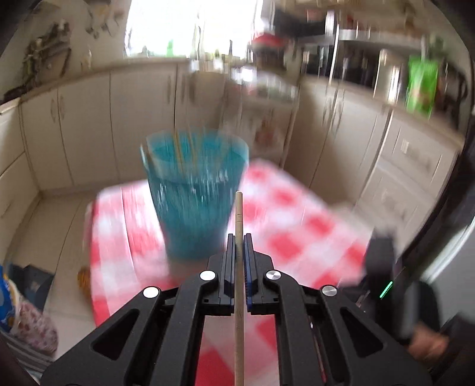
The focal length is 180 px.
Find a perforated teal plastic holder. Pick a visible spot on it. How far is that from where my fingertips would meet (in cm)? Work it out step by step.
Where the fingertips would meet: pixel (236, 240), depth ≈ 13.1 cm
Perforated teal plastic holder: pixel (192, 191), depth ≈ 18.5 cm
Ahead = object depth - fingertip depth = 18.5 - 13.1 = 5.4 cm
Right of the fingertips ≈ -4.5 cm
Down from the fingertips ≈ -3.7 cm
Total distance = sqrt(ahead^2 + right^2 + down^2) = sqrt(5.4^2 + (-4.5)^2 + (-3.7)^2) = 7.9 cm
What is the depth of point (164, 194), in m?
0.19
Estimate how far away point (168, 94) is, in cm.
82.7
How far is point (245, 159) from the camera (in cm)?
21.7
